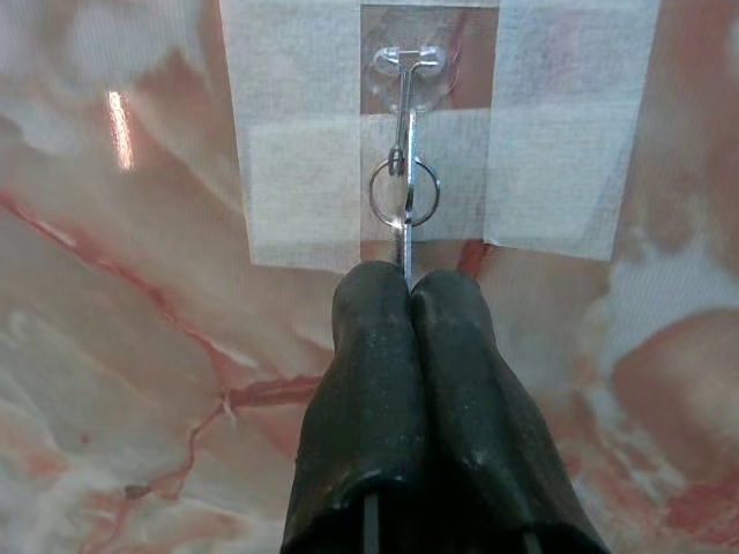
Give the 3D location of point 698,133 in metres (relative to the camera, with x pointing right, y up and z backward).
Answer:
(0.072, 0.032, -0.103)

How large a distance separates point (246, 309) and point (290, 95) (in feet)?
0.215

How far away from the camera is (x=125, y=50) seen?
0.363 feet

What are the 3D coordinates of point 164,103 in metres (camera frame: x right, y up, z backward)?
(-0.052, 0.043, -0.116)

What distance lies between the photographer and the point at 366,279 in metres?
0.104

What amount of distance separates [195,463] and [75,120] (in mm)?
129

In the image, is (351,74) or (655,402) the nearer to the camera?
(351,74)

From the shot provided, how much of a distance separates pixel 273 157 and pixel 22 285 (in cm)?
9.9

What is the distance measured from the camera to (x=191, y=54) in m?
0.109

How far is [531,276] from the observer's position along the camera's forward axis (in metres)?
0.125

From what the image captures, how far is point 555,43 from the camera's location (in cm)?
9.9

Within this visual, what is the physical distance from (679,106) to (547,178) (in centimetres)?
3.0

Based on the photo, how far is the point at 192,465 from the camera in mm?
183

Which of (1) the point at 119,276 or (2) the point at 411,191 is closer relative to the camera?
(2) the point at 411,191

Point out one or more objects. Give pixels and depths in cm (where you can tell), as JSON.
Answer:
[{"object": "thin metal key", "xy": [404, 248], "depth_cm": 12.6}, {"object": "silver key ring", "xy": [424, 193]}, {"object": "clear hook", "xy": [404, 66]}]

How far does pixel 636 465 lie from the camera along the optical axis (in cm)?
15.3

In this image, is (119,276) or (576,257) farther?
(119,276)

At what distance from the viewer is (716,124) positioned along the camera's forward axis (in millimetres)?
102
